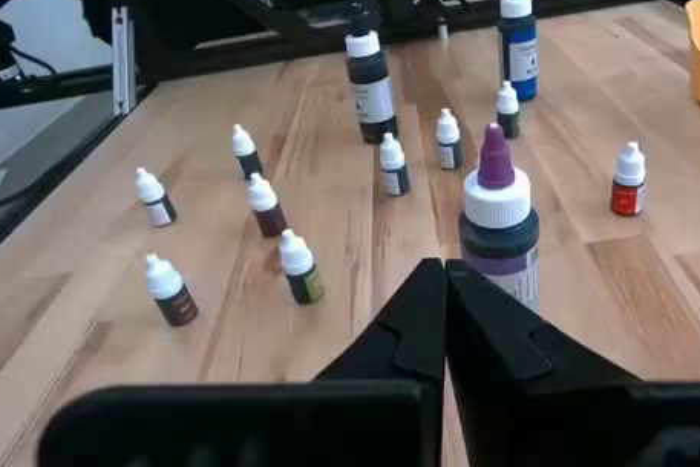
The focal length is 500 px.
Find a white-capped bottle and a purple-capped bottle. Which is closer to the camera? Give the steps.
White-capped bottle: pixel (155, 199), depth ≈ 37.9 cm
Purple-capped bottle: pixel (500, 219), depth ≈ 19.8 cm
Depths: 19.8 < 37.9
Closer to the camera: purple-capped bottle
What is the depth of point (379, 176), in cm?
40.3
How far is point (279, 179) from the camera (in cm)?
42.5
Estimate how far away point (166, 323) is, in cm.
30.0
